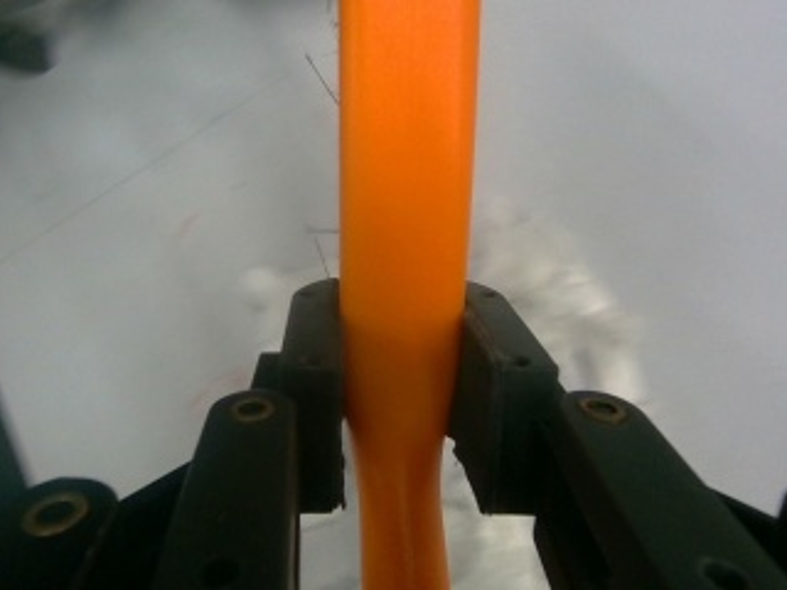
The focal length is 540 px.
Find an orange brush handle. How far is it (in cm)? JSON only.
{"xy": [407, 38], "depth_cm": 7.8}
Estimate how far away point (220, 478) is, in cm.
5.9
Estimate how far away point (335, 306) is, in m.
0.099
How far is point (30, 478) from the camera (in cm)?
23.9
